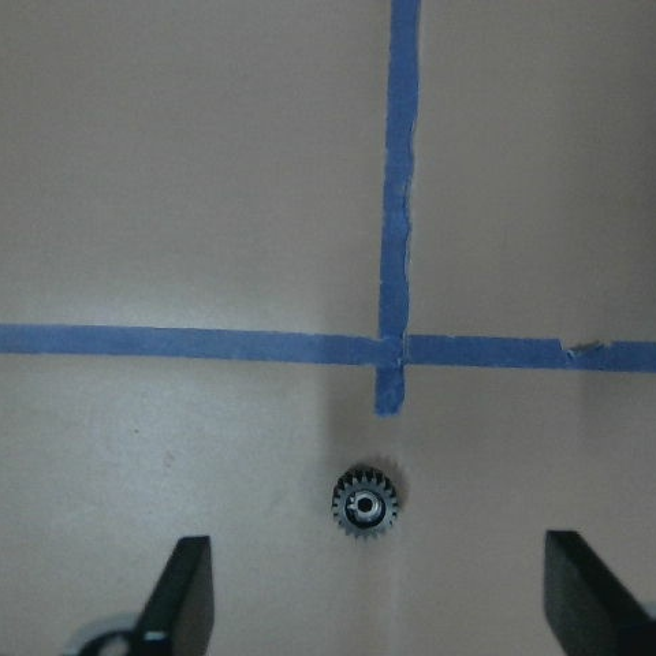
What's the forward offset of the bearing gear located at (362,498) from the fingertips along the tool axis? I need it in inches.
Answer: Looks like 1.9 inches.
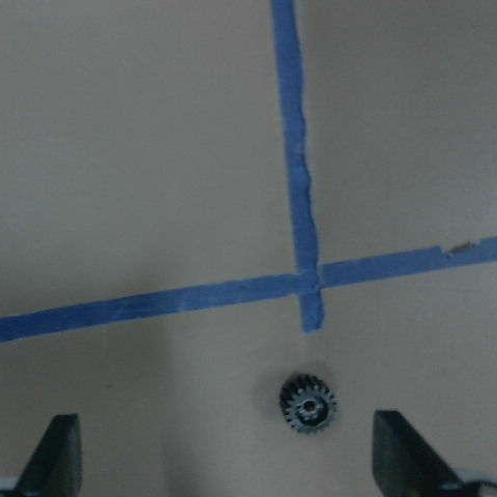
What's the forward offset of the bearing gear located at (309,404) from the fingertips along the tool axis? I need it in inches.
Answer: Looks like 1.5 inches.
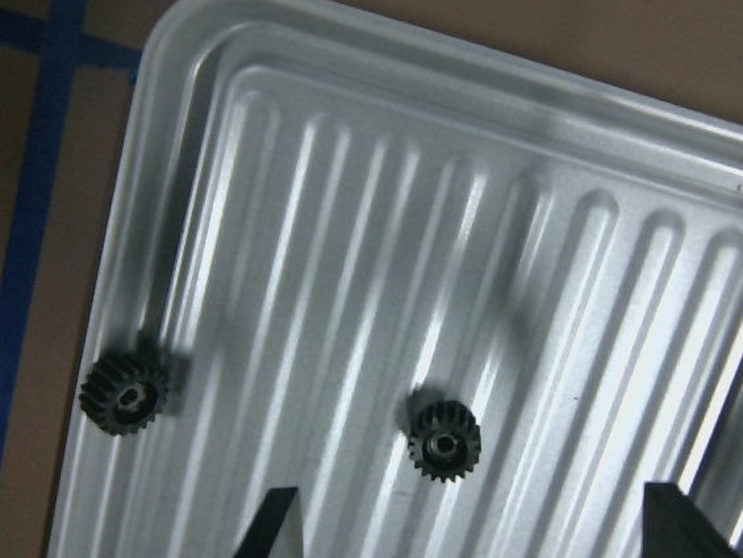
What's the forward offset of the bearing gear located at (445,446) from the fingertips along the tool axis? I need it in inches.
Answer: Looks like 0.9 inches.
